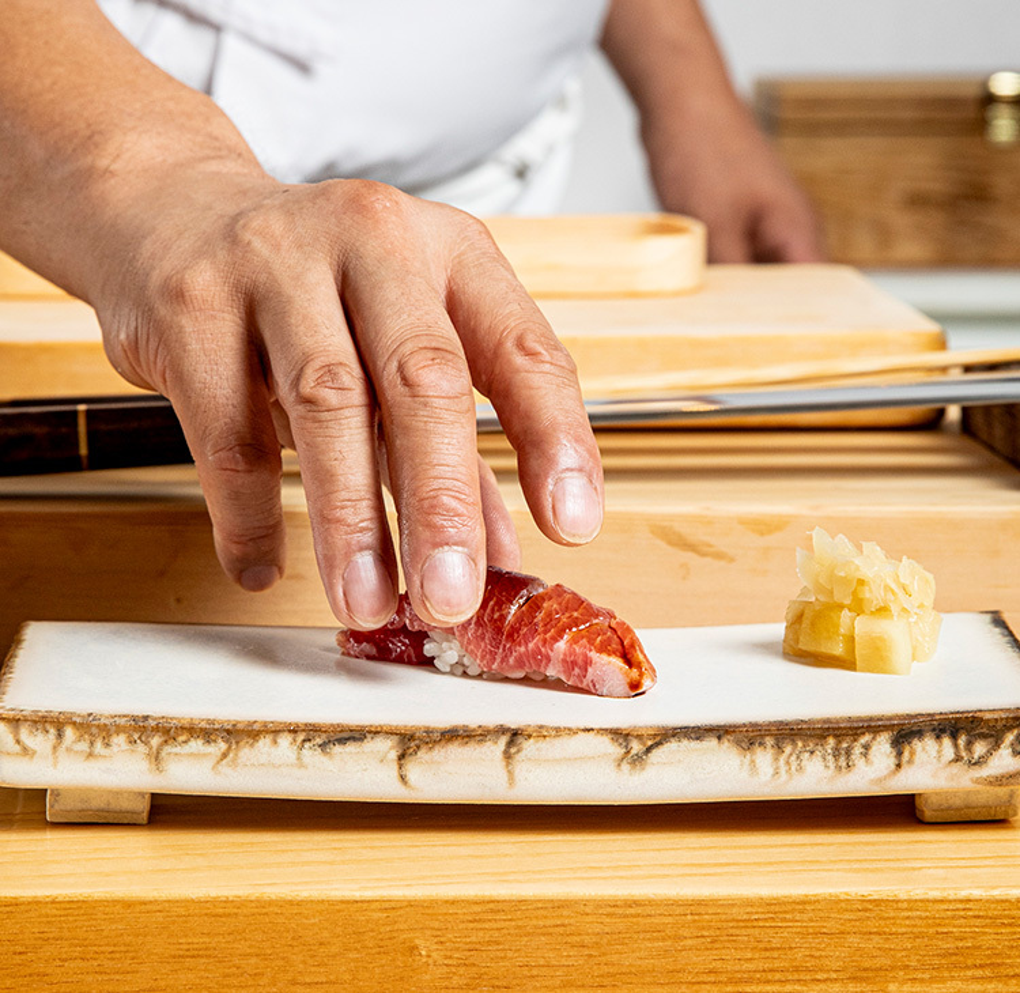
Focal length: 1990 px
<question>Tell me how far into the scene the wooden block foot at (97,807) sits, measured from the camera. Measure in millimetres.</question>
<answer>455</answer>
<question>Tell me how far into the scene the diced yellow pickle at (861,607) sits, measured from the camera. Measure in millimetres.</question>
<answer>479</answer>
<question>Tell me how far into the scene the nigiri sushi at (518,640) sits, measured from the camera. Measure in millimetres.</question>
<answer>469</answer>
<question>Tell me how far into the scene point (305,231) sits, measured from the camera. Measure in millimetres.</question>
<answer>483</answer>
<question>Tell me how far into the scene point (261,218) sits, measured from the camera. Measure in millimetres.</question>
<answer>488</answer>
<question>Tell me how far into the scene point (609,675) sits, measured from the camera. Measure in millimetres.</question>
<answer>459</answer>
